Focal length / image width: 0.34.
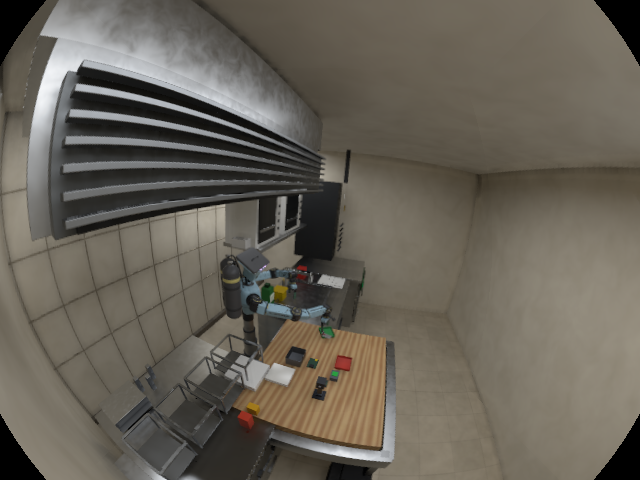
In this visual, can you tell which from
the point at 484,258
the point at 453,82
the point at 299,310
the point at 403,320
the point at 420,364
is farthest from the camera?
the point at 403,320

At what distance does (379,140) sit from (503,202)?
2.07m

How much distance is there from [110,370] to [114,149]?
102.32 inches

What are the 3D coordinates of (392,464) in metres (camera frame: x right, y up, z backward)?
(0.691, -2.140, -1.216)

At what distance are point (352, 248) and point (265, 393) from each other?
10.699 ft

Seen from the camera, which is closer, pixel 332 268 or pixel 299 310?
pixel 299 310

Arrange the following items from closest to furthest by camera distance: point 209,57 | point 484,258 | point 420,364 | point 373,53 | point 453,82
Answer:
point 209,57 < point 373,53 < point 453,82 < point 420,364 < point 484,258

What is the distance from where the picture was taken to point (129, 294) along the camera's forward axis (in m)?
1.65

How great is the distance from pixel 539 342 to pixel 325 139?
361.3 cm

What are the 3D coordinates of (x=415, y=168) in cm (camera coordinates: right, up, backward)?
(172.8, 129.3, -357.0)

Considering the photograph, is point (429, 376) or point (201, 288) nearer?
point (429, 376)

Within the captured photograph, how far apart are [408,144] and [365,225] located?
1.89 metres

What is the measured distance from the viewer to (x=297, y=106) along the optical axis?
1.26 m

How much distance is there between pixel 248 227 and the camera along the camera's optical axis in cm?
215.4

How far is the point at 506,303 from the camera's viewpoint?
6.632 feet

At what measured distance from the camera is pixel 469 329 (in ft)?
9.32

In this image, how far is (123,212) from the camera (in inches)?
11.63

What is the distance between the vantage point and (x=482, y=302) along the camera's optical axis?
2655 millimetres

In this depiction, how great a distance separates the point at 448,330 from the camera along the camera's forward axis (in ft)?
11.25

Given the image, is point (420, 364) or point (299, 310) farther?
point (420, 364)

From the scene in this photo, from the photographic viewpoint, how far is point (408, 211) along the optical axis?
3.78 meters

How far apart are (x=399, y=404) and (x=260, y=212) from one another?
107.39 inches

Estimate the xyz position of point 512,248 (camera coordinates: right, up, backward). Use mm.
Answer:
(2527, -112, -2099)
